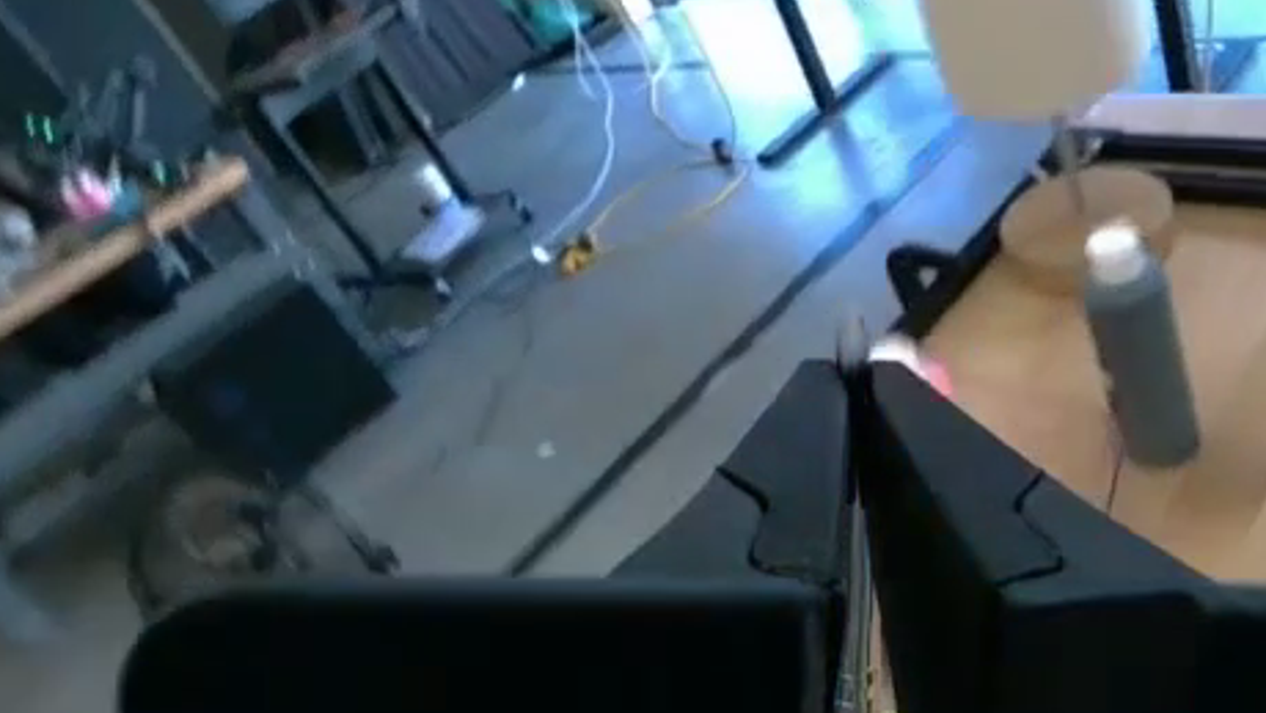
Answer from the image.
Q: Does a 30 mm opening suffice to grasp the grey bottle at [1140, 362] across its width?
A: No
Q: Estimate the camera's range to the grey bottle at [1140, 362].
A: 20.3 in or so.
